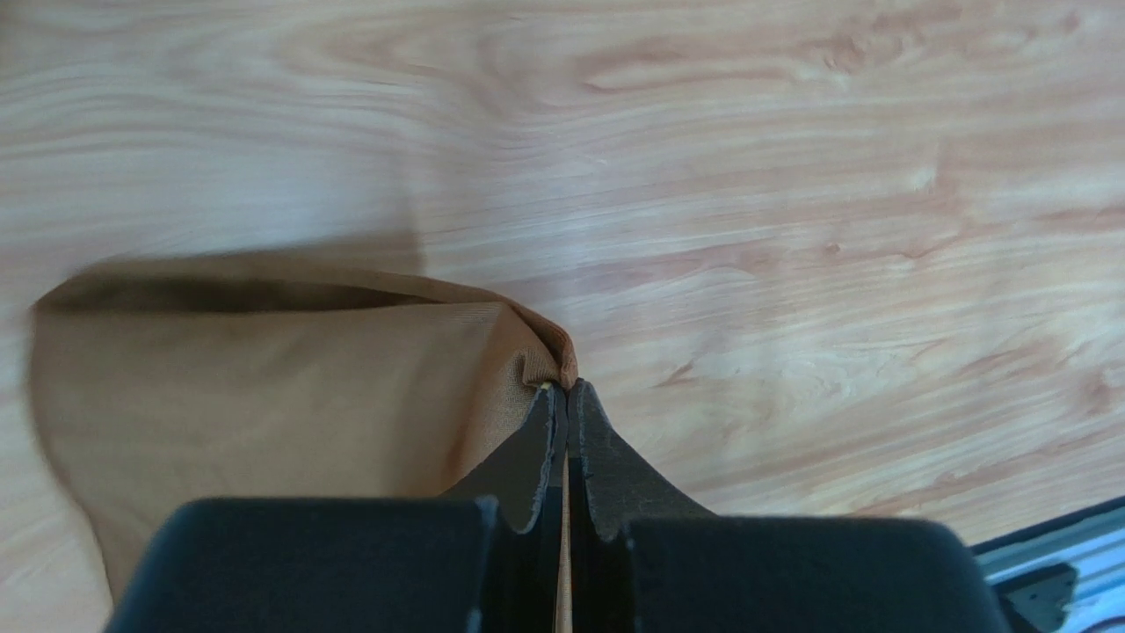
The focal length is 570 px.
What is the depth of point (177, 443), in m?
0.25
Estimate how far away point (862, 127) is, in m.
0.30
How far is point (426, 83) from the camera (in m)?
0.24
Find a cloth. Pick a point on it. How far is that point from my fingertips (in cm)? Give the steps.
Where the fingertips would meet: at (567, 395), depth ≈ 14.9 cm
Cloth: at (248, 374), depth ≈ 24.8 cm
Forward = object depth − fingertip depth = 24.8 − 14.9 = 9.9 cm
Right of the fingertips ≈ -14.0 cm
Down from the fingertips ≈ 0.4 cm
Distance = √(forward² + right² + down²) = √(9.9² + (-14.0)² + 0.4²) = 17.2 cm
